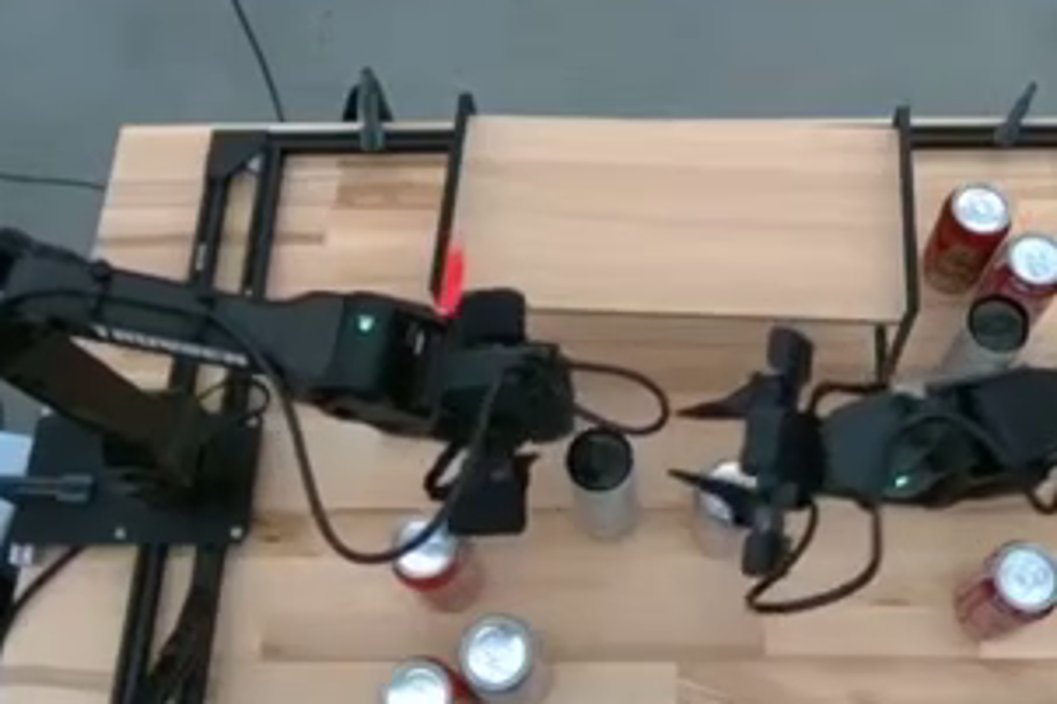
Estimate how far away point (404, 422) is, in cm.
70.1
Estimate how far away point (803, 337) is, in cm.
81.9
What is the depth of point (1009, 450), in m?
0.73
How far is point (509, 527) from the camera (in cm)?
82.4
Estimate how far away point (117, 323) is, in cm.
65.5
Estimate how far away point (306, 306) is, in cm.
69.2
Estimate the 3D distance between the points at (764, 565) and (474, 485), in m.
0.22
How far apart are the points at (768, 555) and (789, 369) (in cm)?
13.2
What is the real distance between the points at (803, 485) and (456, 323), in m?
0.30
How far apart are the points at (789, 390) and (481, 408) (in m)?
0.24
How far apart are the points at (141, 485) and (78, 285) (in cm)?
30.3
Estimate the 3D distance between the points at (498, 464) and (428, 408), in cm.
14.5
